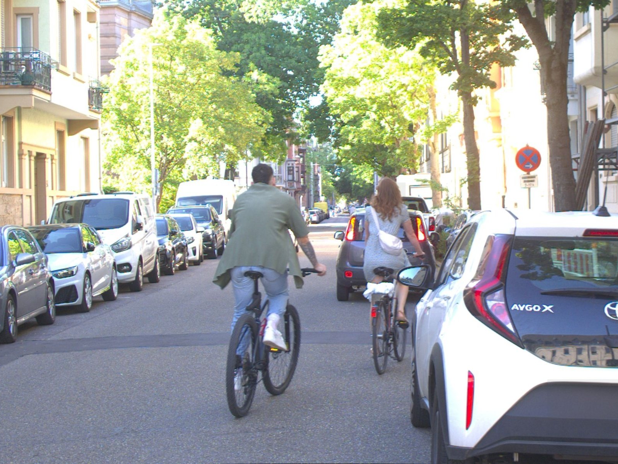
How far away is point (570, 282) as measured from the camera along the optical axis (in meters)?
6.29

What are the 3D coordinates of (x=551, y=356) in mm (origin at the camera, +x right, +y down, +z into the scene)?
(1149, 584, 6267)

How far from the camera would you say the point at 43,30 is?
114 feet

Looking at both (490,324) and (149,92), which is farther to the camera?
(149,92)

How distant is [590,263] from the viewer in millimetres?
6356

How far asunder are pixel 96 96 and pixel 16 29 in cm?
479

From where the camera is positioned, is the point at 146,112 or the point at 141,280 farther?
the point at 146,112

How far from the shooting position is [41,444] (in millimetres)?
8882

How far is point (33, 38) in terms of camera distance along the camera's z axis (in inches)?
1372

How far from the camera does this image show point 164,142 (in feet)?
192

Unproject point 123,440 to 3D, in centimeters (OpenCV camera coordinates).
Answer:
(-124, 139, 889)

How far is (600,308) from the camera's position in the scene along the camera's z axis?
20.6 ft

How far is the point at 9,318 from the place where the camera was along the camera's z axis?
50.9 ft

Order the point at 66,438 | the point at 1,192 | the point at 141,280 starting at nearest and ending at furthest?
the point at 66,438, the point at 141,280, the point at 1,192

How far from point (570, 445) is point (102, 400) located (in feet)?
17.9

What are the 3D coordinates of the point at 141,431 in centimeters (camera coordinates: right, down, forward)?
(-117, 138, 923)

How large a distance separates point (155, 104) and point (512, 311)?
5783 centimetres

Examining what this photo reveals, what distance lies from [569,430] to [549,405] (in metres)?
0.15

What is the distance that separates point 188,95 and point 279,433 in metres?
54.7

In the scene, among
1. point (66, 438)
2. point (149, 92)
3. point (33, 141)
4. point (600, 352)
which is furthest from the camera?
point (149, 92)

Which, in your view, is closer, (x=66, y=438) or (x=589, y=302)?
(x=589, y=302)

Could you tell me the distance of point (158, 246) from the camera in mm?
27402

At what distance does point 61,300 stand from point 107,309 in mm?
2408
